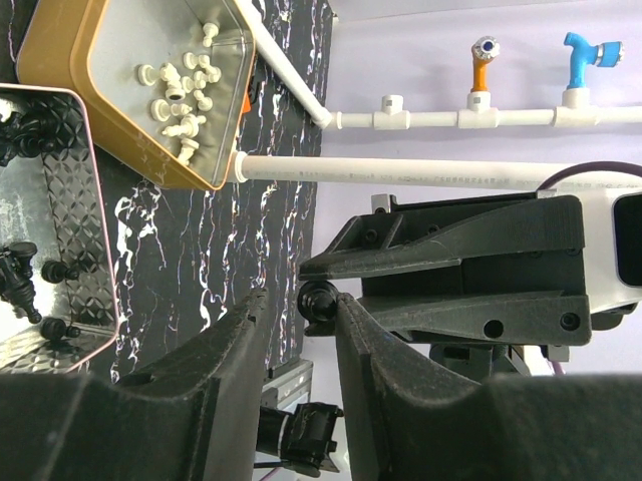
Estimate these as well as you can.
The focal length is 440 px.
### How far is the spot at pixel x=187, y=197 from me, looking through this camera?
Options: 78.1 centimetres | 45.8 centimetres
45.8 centimetres

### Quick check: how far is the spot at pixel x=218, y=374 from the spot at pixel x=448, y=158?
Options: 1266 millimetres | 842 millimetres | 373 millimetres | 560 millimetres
842 millimetres

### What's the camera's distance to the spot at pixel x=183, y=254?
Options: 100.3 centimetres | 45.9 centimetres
45.9 centimetres

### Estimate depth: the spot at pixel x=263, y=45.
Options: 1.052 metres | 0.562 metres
0.562 metres

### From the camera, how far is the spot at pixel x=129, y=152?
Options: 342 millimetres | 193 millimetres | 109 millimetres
342 millimetres

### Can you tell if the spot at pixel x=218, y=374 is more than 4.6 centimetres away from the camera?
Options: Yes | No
Yes

